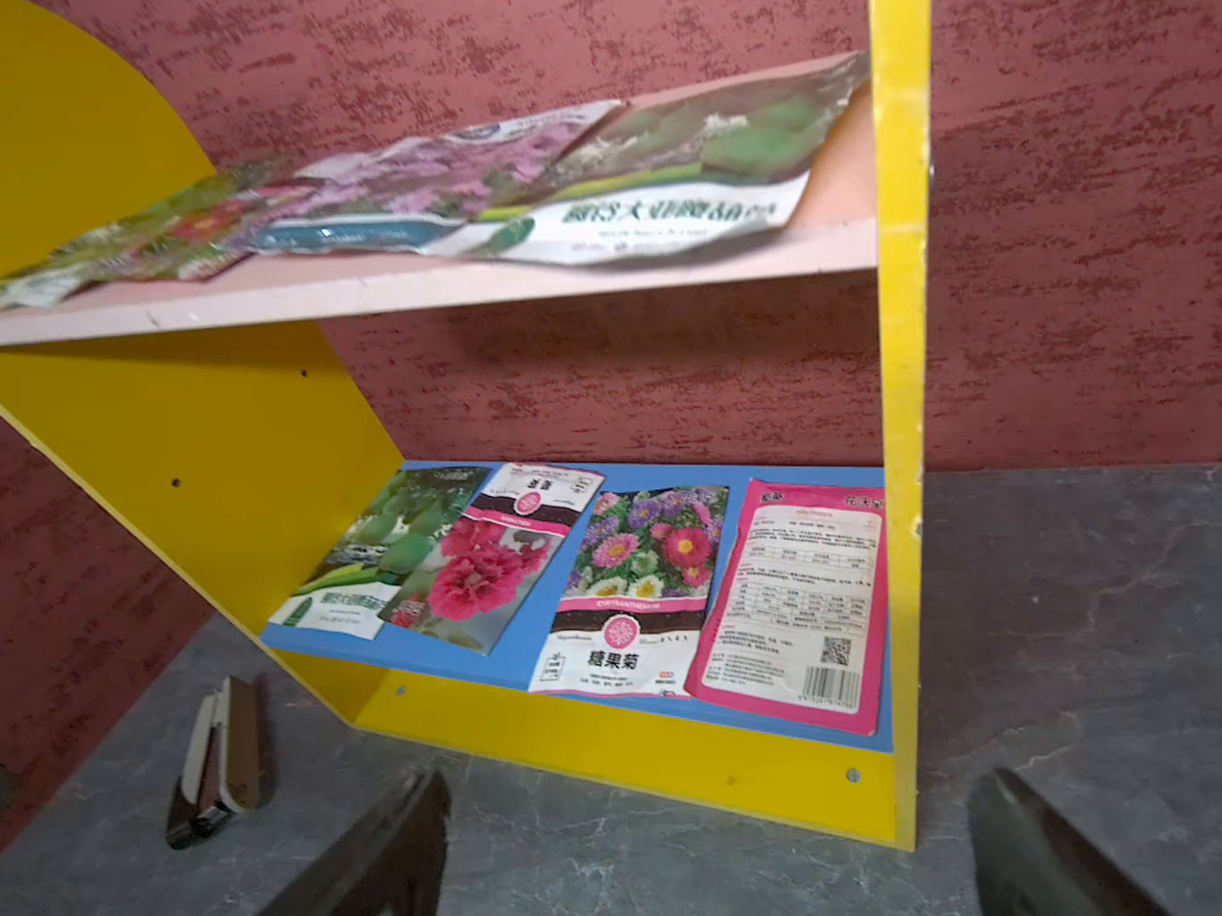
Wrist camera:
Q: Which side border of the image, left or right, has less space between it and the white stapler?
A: left
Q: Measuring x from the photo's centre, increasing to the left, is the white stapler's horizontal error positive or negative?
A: positive
